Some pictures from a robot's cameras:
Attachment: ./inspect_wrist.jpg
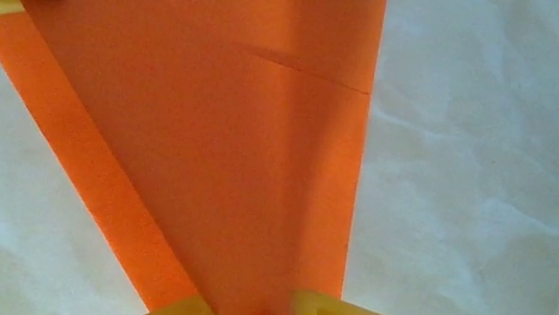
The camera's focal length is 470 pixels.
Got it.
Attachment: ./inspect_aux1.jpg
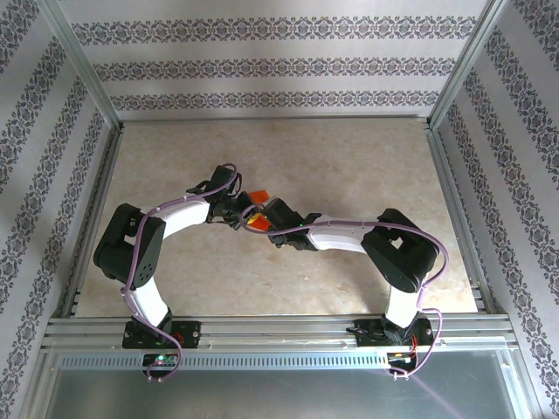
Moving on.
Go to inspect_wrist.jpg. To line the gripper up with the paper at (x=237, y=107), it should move 0.6 centimeters left and 3.1 centimeters up.
